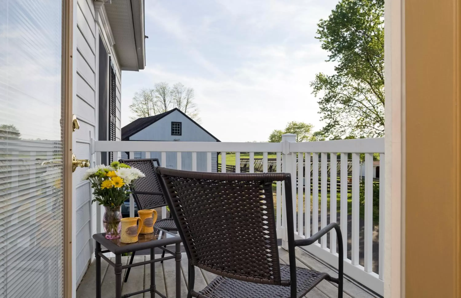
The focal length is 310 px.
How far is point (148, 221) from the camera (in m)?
1.841
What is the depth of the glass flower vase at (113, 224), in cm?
181.1
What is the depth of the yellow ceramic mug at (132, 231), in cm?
170.0
